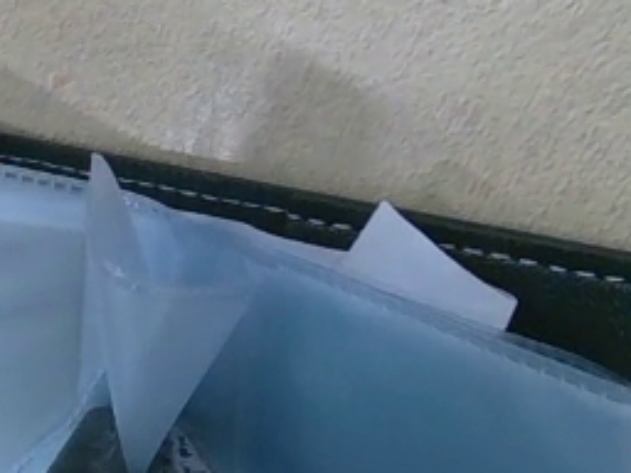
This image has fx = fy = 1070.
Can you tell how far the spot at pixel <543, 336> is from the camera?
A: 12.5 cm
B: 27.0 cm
A: 12.5 cm
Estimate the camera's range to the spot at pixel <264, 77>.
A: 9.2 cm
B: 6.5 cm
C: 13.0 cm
C: 13.0 cm
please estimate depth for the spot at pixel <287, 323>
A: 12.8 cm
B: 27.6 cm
A: 12.8 cm
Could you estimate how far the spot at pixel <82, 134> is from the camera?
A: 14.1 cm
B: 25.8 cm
A: 14.1 cm
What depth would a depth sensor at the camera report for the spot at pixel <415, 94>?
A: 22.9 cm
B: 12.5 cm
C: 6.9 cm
B: 12.5 cm
